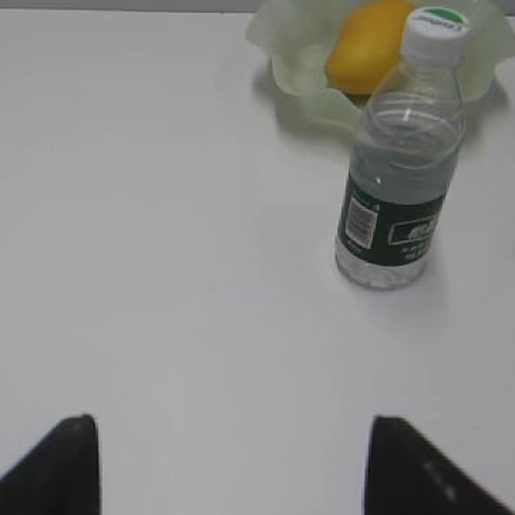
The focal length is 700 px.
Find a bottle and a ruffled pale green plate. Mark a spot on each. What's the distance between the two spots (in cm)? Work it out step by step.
Bottle: pixel (411, 123), depth ≈ 36.7 cm
Ruffled pale green plate: pixel (298, 20), depth ≈ 61.3 cm
Offset in the image plane ≈ 14.7 cm
Depth offset = 61.3 - 36.7 = 24.6 cm
Distance = sqrt(offset in the image plane^2 + depth offset^2) = sqrt(14.7^2 + 24.6^2) = 28.7 cm
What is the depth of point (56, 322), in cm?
43.8
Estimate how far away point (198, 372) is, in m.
0.412
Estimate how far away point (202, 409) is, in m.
0.396
